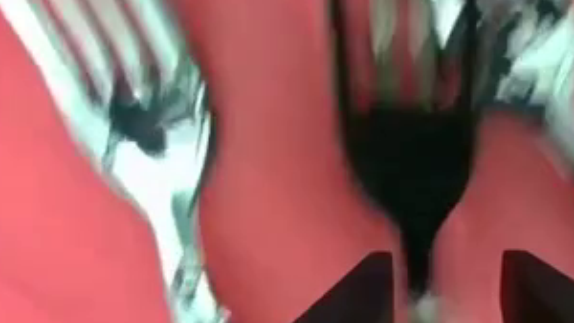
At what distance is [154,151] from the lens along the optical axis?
12.0 cm

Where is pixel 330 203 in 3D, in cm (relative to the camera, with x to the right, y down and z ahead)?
(0.9, 0.8, 12.1)

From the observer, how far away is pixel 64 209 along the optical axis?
133mm

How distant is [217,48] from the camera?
0.119 meters

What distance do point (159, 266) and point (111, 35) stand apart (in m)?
0.047

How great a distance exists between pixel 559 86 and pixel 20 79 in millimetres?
101

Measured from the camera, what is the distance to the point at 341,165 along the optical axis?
11.9cm

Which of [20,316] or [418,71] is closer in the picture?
[418,71]

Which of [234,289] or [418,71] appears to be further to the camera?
[234,289]

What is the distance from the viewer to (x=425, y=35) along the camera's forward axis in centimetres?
10.7

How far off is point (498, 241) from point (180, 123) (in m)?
0.064

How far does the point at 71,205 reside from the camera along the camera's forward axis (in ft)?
0.436

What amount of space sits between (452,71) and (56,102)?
0.076m

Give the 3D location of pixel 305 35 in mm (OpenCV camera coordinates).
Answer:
(4, -23, 116)

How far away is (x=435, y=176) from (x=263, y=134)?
0.034 metres

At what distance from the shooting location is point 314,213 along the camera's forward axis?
0.401 ft

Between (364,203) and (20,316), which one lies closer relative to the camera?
(364,203)

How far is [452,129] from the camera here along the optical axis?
11.1 cm

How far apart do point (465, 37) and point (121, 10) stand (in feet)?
0.198

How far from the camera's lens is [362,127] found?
11.4cm

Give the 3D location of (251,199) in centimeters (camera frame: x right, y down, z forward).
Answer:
(-0.6, 0.7, 12.4)
